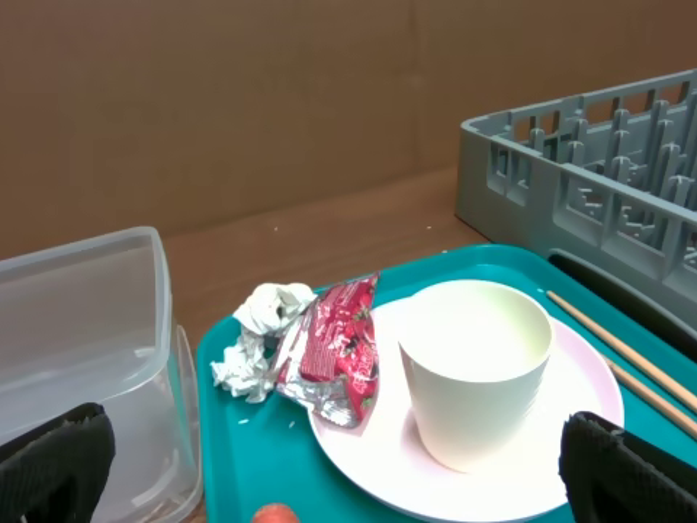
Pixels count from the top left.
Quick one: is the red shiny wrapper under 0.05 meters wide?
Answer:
No
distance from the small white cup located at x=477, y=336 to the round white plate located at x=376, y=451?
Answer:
Measured point to point, the small white cup located at x=477, y=336 and the round white plate located at x=376, y=451 are 0.09 meters apart.
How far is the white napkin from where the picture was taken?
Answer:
The picture puts the white napkin at a depth of 0.34 meters.
